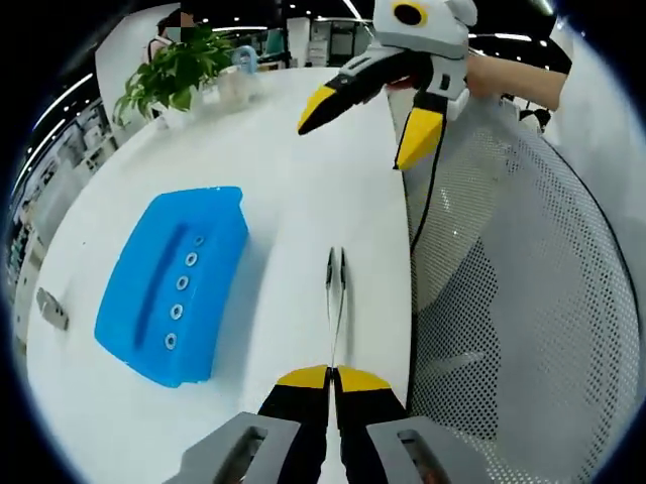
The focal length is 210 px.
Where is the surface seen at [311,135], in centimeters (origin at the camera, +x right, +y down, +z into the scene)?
(-4.1, -22.2, 32.8)

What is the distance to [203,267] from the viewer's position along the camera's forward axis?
0.410 feet

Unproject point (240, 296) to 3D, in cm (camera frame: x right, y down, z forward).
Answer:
(-8.1, 3.1, 17.0)

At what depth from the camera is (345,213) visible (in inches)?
8.85

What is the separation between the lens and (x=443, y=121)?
0.104m

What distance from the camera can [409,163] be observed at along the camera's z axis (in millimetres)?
112

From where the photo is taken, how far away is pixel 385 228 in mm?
215

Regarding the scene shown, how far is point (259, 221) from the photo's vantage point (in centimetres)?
21.6

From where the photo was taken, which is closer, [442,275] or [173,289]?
[173,289]

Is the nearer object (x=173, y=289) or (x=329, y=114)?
(x=329, y=114)

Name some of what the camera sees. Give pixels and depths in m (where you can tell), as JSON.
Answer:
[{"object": "chair mesh", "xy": [525, 304]}, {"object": "tweezers", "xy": [342, 272], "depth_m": 0.184}]

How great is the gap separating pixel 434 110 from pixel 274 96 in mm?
645

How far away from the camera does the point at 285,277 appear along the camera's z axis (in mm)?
182

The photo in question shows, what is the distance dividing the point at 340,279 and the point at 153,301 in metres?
0.192

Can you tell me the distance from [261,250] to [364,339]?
123mm

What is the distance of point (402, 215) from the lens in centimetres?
22.7

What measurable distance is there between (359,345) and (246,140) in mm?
382

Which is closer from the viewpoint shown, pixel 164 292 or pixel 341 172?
pixel 164 292
